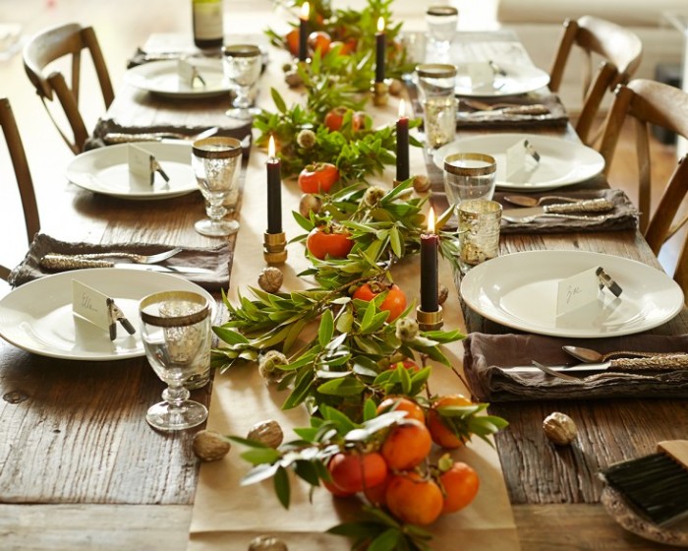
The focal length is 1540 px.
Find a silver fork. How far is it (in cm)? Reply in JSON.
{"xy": [128, 256], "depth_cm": 207.5}
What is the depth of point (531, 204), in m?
2.294
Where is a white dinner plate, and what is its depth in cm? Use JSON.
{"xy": [538, 294], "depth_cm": 194.8}
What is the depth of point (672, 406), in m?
1.717
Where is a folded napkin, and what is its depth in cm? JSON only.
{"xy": [181, 259], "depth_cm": 207.9}
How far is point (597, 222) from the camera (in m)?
2.180
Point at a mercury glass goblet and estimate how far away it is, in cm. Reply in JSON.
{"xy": [175, 353], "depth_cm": 165.3}
